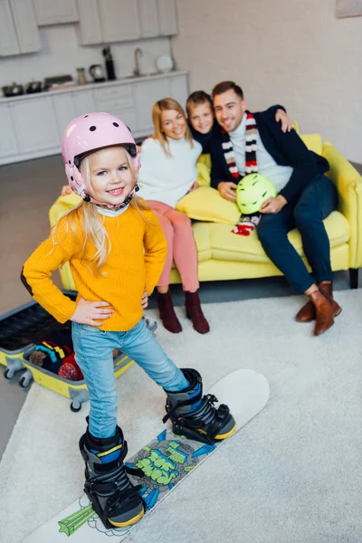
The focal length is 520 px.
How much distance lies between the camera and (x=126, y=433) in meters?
1.97

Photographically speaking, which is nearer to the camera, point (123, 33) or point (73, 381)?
point (73, 381)

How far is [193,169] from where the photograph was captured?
2934 mm

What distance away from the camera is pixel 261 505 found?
1.60 meters

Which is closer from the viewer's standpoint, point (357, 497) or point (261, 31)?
point (357, 497)

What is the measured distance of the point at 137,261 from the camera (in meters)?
1.52

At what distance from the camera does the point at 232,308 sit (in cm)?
273

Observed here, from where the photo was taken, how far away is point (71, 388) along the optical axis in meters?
2.11

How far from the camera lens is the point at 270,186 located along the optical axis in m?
2.69

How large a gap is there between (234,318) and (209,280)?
0.87 ft

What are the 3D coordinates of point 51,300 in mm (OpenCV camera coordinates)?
(-364, 80, 1443)

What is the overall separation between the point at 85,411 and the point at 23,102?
16.4ft

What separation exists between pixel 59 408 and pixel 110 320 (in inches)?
32.5

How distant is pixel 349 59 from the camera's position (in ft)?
14.0

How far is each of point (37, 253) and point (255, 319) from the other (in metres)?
1.45

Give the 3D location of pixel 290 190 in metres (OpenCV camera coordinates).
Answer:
(0.57, -0.42, 2.69)

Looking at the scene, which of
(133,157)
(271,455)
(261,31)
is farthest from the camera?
(261,31)

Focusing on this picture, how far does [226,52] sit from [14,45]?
2493 mm

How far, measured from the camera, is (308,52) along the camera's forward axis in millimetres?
4707

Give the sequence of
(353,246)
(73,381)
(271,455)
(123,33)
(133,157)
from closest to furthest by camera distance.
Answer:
1. (133,157)
2. (271,455)
3. (73,381)
4. (353,246)
5. (123,33)

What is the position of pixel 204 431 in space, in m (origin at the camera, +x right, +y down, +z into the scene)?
(0.09, 0.57, 1.83)

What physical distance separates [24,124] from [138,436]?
5.20 meters

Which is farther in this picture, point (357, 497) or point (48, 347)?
point (48, 347)
